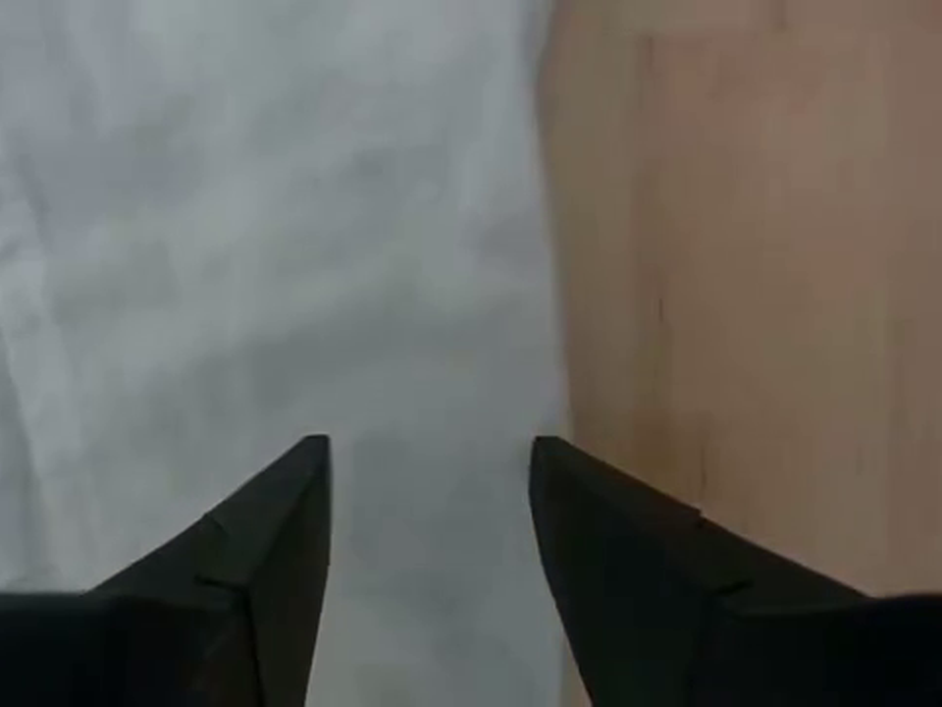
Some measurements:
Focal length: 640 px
- What up/down adjustment of the end effector, in its own frame, centers it on the white fabric at (150, 222)?
- 3.9 cm up
- tcp to the white fabric at (150, 222) along the approach axis, how far
- 2.2 cm
- Side offset from my fingertips to the white fabric at (150, 222)?
- 5.4 cm left
